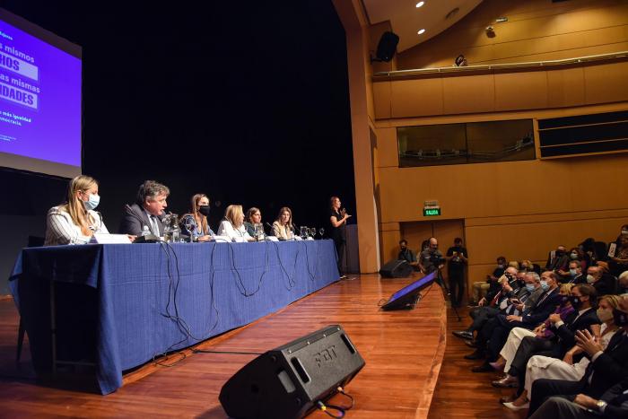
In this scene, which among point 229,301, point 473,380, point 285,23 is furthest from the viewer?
point 285,23

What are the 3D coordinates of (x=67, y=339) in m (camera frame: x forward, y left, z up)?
(2.29, 1.23, -0.65)

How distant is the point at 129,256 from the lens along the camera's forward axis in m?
2.32

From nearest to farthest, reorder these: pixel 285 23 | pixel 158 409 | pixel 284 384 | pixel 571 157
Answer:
pixel 284 384
pixel 158 409
pixel 285 23
pixel 571 157

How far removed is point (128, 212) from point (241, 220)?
1.43 meters

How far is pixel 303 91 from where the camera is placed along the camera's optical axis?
824 centimetres

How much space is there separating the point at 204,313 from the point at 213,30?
18.3ft

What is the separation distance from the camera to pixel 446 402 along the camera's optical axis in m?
3.40

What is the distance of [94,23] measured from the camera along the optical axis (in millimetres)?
6258

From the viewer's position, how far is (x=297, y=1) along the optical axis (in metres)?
7.23

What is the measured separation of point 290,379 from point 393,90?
8474mm

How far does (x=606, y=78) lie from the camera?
28.9 feet

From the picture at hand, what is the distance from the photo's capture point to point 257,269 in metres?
3.74

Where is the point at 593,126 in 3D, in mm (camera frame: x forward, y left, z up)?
(8961, -5470, 1615)

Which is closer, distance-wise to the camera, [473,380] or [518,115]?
[473,380]

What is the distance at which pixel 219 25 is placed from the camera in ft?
23.6

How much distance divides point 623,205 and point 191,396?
9579 mm

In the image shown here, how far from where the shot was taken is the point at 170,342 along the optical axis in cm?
261

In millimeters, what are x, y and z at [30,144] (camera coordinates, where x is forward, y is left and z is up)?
(5266, 3266, 743)

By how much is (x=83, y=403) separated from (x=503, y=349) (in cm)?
324

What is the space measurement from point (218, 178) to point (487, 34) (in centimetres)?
675

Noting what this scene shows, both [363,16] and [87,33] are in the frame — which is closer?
[87,33]

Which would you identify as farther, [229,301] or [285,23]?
[285,23]
